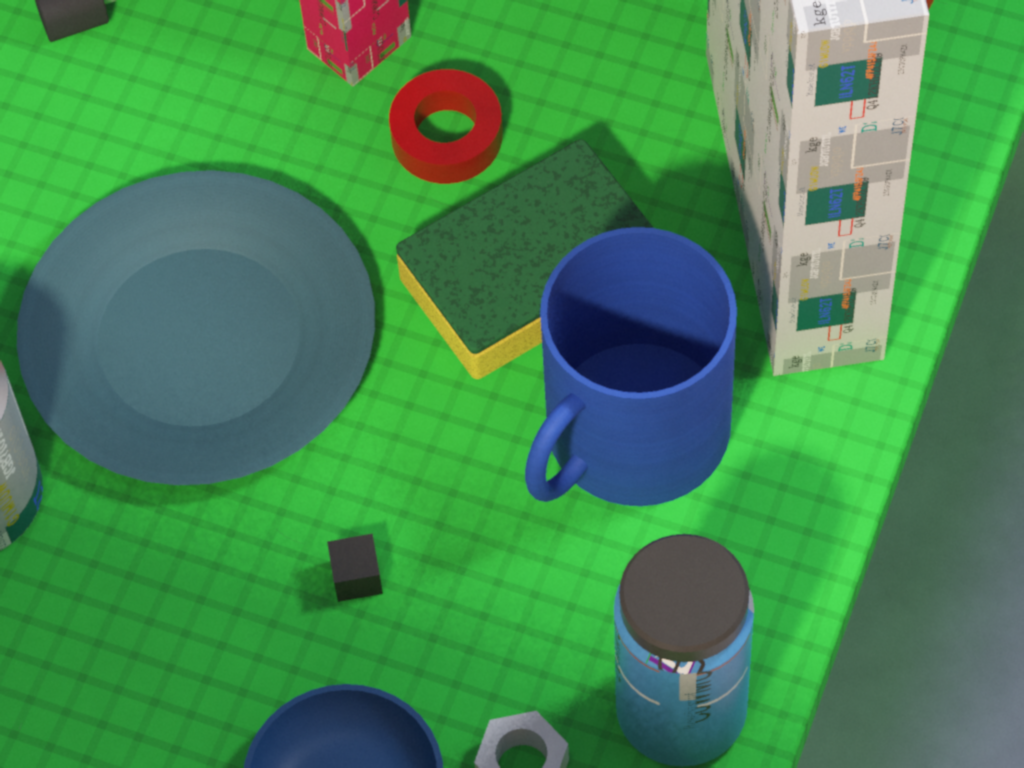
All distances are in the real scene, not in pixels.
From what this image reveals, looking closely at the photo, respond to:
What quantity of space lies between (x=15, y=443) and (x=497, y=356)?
0.803ft

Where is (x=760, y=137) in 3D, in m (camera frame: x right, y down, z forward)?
(0.117, -0.116, 1.584)

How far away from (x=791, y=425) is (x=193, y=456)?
0.295 m

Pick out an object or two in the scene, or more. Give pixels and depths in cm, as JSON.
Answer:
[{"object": "jar", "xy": [682, 649], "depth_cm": 146.0}]

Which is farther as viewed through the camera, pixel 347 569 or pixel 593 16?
pixel 593 16

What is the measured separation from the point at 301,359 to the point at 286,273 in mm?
50

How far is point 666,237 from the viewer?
1.584 meters

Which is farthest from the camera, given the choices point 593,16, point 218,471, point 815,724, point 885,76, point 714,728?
point 815,724

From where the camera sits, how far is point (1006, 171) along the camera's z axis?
1.744 meters

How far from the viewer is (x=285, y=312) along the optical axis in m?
1.697

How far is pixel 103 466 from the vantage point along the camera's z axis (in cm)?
164.5

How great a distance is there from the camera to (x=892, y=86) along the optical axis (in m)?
1.452

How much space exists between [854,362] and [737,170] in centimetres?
11.5

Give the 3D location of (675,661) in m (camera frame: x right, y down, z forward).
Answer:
(0.071, 0.121, 1.470)

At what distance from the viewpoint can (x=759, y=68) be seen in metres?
1.549

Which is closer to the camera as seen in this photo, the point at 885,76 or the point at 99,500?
the point at 885,76

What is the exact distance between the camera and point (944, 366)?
2.499m

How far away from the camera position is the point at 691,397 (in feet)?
5.107
